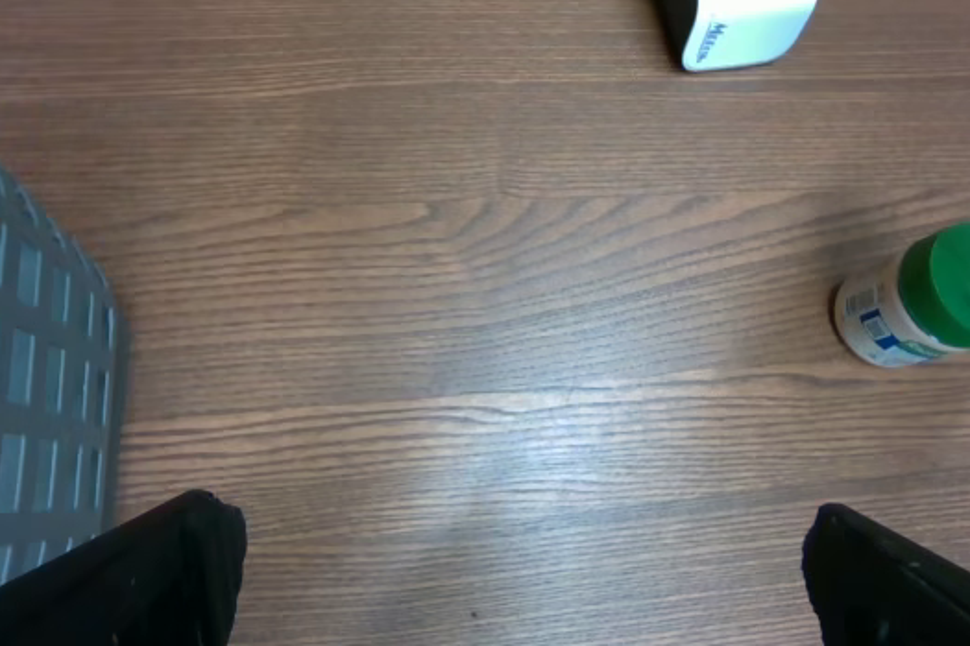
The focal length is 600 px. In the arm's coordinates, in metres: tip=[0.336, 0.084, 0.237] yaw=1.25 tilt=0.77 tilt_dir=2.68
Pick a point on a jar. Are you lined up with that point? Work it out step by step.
Jar: pixel (952, 298)
Spot straight below the gripper: (461, 509)
Offset right in the picture ~ 0.246 m
Offset up in the picture ~ 0.106 m
Picture right, in the arm's axes = (cos(yaw), sin(yaw)) = (cos(1.25), sin(1.25)) = (0.315, 0.949)
Picture up, in the arm's axes = (-sin(yaw), cos(yaw)) = (-0.949, 0.315)
Move = offset right * picture right + offset up * picture up = 0.246 * (0.315, 0.949) + 0.106 * (-0.949, 0.315) = (-0.023, 0.267) m
Target = tip + move = (0.336, 0.084) + (-0.023, 0.267) = (0.313, 0.351) m
Distance to move = sqrt((-0.023)**2 + 0.267**2) = 0.268 m
Lined up (within 0.02 m)? 0.268 >= 0.02, so no
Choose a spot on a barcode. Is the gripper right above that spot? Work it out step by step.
Barcode: pixel (861, 301)
Spot straight below the gripper: (461, 509)
Offset right in the picture ~ 0.235 m
Offset up in the picture ~ 0.120 m
Picture right, in the arm's axes = (cos(yaw), sin(yaw)) = (cos(1.25), sin(1.25)) = (0.315, 0.949)
Picture up, in the arm's axes = (-sin(yaw), cos(yaw)) = (-0.949, 0.315)
Move = offset right * picture right + offset up * picture up = 0.235 * (0.315, 0.949) + 0.120 * (-0.949, 0.315) = (-0.040, 0.261) m
Target = tip + move = (0.336, 0.084) + (-0.040, 0.261) = (0.296, 0.345) m
Distance to move = sqrt((-0.040)**2 + 0.261**2) = 0.264 m
Lined up (within 0.02 m)? 0.264 >= 0.02, so no
